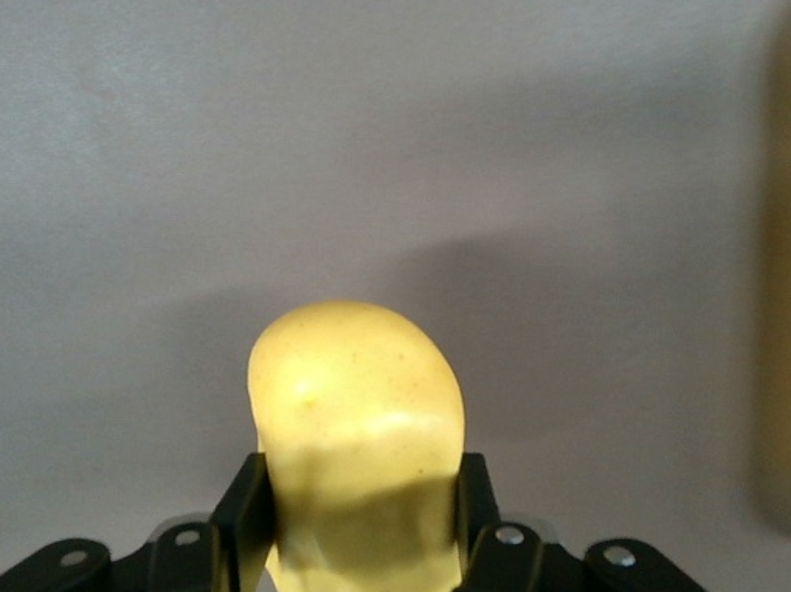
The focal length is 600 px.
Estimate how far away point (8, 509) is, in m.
0.27
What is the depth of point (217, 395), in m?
0.26
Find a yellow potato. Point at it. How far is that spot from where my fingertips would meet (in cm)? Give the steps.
Where the fingertips would meet: at (365, 511), depth ~ 16.4 cm
Yellow potato: at (355, 394), depth ~ 14.8 cm
Forward = object depth - fingertip depth = 14.8 - 16.4 = -1.6 cm
Right of the fingertips ~ -0.1 cm
Down from the fingertips ~ -3.5 cm
Total distance = sqrt(forward**2 + right**2 + down**2) = sqrt((-1.6)**2 + (-0.1)**2 + (-3.5)**2) = 3.8 cm
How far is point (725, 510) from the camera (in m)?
0.28
